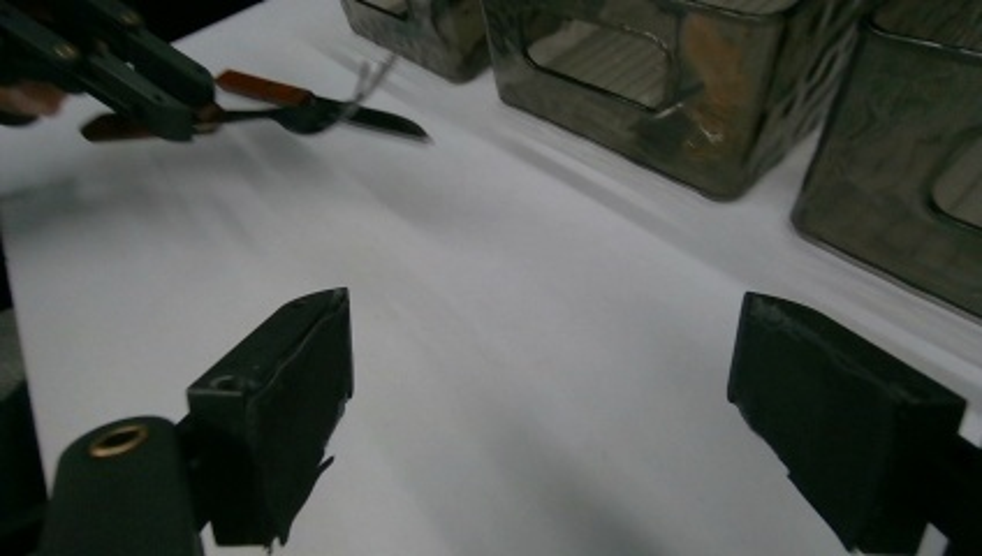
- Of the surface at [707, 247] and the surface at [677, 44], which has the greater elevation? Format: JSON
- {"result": "surface at [677, 44]"}
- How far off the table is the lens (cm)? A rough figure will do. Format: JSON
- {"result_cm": 16}
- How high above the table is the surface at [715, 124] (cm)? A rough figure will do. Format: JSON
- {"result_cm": 3}
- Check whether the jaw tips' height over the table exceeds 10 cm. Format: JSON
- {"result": false}
